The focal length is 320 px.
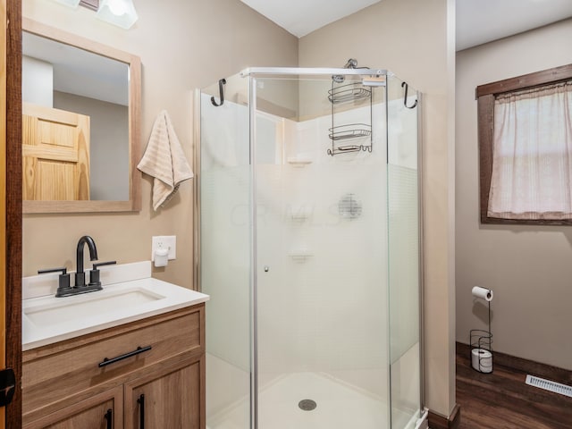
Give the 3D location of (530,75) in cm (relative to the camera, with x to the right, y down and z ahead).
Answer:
(182, -104, 241)

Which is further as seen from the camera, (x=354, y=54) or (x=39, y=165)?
(x=354, y=54)

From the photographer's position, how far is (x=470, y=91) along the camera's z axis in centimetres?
271

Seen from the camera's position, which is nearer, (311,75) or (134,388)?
(134,388)

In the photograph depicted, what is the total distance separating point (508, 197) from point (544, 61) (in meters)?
1.01

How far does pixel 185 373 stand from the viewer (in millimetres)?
1216

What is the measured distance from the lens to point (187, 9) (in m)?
1.80

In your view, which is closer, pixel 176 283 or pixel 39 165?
pixel 39 165

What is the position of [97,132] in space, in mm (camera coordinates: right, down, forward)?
(-855, -372, 1467)

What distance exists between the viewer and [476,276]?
272 cm

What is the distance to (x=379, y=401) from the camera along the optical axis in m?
1.86

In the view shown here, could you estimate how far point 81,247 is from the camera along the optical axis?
4.39 ft

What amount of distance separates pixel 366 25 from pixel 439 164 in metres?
1.11

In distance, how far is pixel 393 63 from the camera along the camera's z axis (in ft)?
6.82

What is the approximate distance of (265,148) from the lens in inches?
66.9

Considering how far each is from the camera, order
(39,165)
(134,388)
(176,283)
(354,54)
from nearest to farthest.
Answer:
(134,388) < (39,165) < (176,283) < (354,54)

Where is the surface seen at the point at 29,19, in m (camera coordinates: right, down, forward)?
(-1.01, -0.77, 1.27)

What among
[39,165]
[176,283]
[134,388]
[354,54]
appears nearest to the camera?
[134,388]

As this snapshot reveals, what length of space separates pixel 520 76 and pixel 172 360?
2.99 meters

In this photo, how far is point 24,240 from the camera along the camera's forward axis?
1.26 m

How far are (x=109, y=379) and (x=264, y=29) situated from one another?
7.50 feet

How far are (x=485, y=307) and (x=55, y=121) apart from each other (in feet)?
10.3

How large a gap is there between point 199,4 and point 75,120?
3.34 ft
